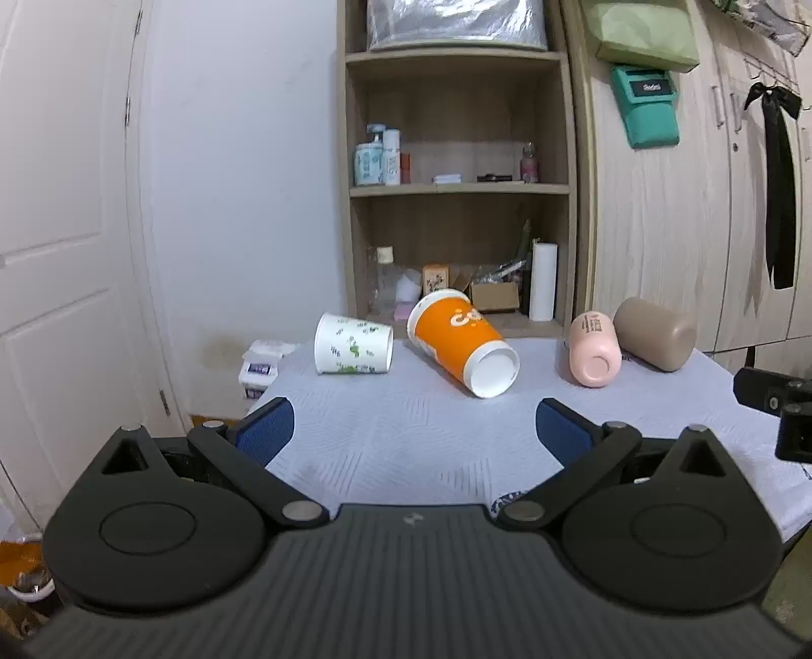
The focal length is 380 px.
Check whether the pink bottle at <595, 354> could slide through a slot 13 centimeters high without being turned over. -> Yes.
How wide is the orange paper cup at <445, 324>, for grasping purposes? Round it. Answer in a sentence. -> I'd say 7 centimeters.
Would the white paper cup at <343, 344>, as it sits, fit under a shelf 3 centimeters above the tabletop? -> No.
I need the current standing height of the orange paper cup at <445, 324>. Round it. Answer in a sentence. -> It's 8 centimeters tall.
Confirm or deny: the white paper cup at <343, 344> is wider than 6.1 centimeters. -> Yes.
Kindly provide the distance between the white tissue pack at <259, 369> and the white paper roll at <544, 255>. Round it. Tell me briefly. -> About 80 centimeters.
